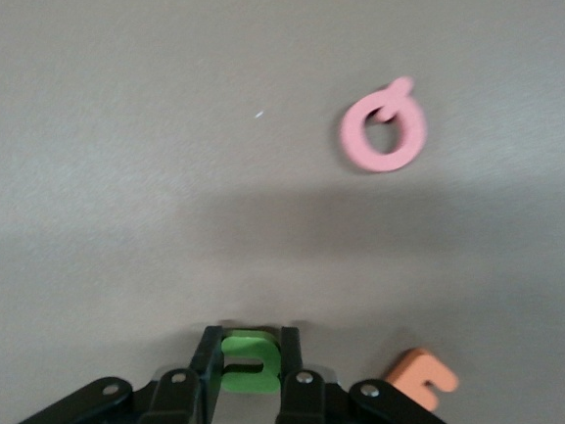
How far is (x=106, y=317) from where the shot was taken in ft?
0.537

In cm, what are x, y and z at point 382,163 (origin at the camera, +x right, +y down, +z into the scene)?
(4.0, -2.0, 15.5)

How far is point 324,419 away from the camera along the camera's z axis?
0.094 m

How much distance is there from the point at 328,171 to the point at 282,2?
0.073 meters

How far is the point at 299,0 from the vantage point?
15.9cm

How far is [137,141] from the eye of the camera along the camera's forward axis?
16.1 centimetres

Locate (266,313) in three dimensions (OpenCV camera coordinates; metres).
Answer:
(-0.007, 0.044, 0.165)

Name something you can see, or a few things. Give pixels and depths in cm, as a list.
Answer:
- orange letter (422,375): 15.8 cm
- pink letter (382,130): 16.2 cm
- bright green letter (268,357): 15.2 cm

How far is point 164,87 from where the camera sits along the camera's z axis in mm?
160

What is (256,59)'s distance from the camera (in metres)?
0.160

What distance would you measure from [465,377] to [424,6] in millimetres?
161

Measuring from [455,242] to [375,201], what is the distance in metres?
0.039

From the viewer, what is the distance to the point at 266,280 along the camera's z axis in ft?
0.538

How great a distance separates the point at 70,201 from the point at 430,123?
158 millimetres

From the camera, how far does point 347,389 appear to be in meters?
0.167
